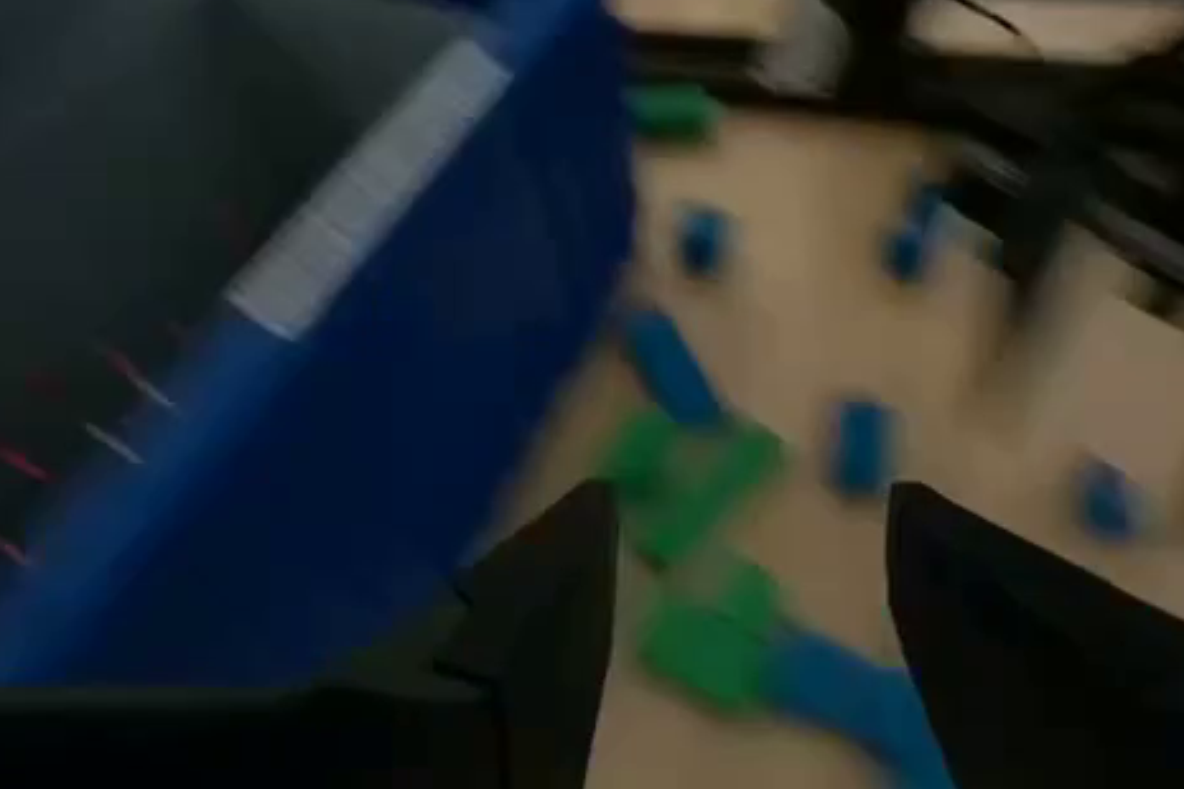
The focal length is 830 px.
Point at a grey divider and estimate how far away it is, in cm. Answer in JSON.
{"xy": [143, 120], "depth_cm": 35.5}
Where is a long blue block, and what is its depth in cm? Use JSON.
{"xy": [673, 380], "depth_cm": 45.5}
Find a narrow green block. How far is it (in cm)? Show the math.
Pixel: (686, 520)
Endpoints: (644, 558), (775, 436)
Size in pixels = √((775 - 644)² + (558 - 436)²) = 179 px
Real size ≈ 9.5 cm
Depth = focal length · real size / size in pixels = 830 · 9.5 / 179 = 44.1 cm
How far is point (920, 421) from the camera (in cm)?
44.1
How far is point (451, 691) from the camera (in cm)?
5.7
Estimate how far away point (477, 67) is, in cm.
27.9
